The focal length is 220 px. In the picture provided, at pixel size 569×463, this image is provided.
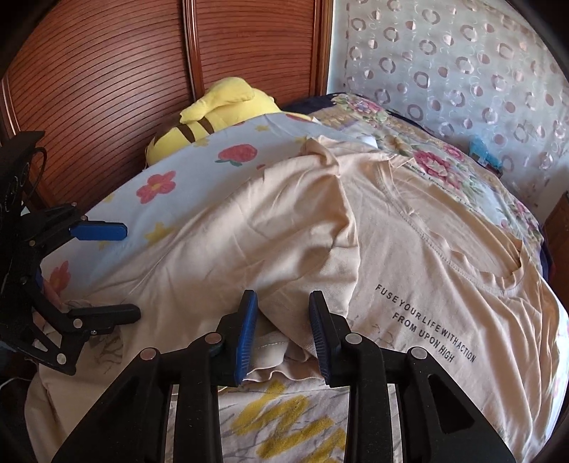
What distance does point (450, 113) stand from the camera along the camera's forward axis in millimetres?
1071

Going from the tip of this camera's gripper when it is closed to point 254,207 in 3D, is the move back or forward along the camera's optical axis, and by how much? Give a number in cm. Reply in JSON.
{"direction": "forward", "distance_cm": 5.0}

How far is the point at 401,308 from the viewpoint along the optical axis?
0.12 meters

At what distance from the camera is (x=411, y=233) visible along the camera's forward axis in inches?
6.34

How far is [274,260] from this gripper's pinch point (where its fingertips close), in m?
0.03

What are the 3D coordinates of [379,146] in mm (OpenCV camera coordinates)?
(367, -365, 730)

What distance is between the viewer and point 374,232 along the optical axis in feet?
0.55

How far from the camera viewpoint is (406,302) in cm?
12.5

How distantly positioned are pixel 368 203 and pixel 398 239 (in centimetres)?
4.8

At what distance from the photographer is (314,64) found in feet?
2.84

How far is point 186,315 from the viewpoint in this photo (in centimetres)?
12.9

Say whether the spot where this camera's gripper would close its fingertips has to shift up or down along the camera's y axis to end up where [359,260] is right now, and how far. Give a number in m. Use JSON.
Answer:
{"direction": "up", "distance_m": 0.024}

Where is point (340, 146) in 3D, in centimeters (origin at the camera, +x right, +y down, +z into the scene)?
(7.2, -12.3, 25.7)

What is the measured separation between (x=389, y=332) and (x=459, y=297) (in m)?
0.06

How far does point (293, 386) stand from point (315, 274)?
0.07 m

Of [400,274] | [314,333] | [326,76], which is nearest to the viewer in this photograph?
[314,333]

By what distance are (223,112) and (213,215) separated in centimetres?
41.7

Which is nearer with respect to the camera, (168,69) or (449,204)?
(449,204)

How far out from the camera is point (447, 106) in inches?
41.54

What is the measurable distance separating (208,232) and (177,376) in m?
0.12

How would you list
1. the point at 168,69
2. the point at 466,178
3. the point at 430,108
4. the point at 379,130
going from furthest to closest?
the point at 430,108 > the point at 379,130 > the point at 466,178 > the point at 168,69

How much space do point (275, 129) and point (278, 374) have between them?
0.31 m

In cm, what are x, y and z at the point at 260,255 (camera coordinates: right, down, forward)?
(-1.6, 0.9, 15.4)

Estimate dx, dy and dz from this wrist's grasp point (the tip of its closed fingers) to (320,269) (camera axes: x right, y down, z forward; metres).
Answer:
(0.022, -0.020, 0.003)

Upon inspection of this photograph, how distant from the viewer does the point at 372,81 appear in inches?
53.65

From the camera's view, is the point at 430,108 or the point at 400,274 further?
the point at 430,108

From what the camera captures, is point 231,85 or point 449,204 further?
point 231,85
